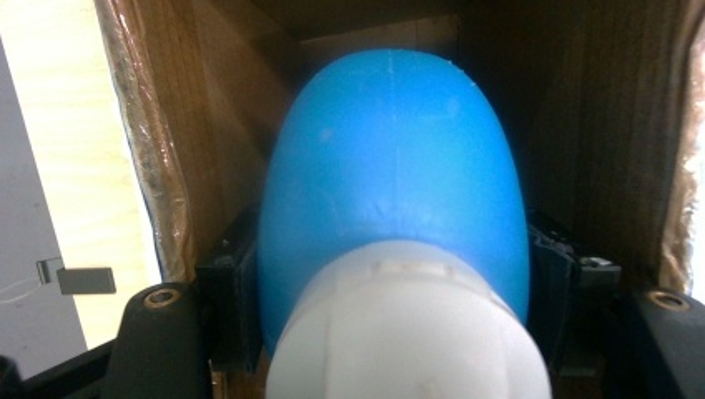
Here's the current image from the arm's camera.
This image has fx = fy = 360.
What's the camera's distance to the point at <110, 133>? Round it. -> Roughly 25 cm
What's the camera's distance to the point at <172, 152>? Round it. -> Roughly 7 cm
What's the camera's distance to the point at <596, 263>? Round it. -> Roughly 7 cm
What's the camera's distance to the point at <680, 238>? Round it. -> Roughly 6 cm
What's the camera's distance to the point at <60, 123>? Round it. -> Roughly 25 cm
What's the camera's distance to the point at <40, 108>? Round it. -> Roughly 25 cm
